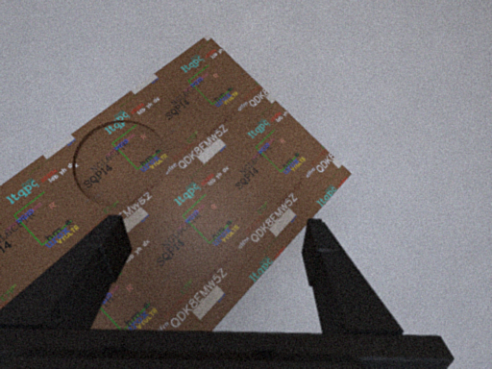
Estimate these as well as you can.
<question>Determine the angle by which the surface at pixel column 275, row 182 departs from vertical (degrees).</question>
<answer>90°.</answer>
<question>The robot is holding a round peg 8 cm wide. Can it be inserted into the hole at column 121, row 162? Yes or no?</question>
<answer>No.</answer>
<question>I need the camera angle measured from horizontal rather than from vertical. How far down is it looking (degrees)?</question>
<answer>75°.</answer>
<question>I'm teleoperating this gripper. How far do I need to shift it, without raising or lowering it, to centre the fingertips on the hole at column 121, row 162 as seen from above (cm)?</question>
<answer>6 cm.</answer>
